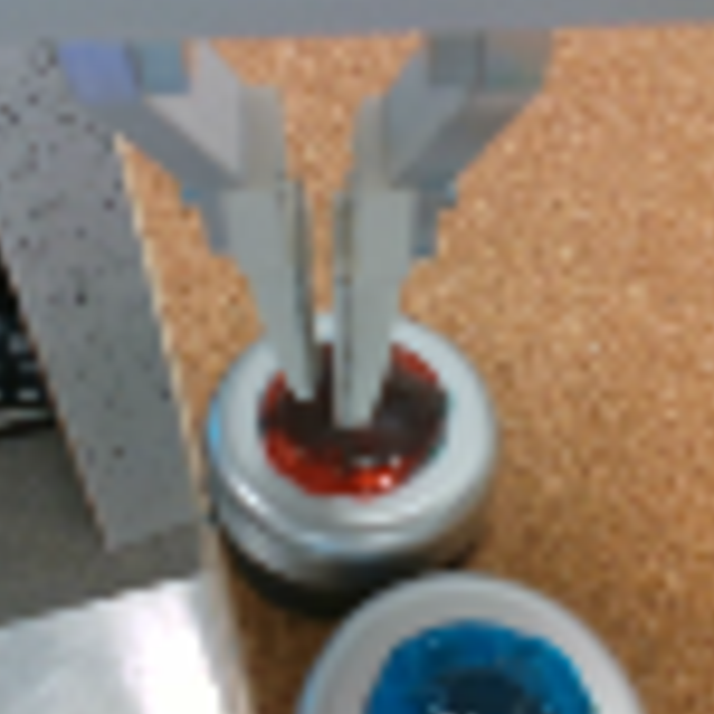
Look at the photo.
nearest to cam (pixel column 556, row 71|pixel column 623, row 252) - pixel column 623, row 252
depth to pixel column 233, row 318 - 29.1 cm
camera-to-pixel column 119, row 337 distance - 125.9 cm
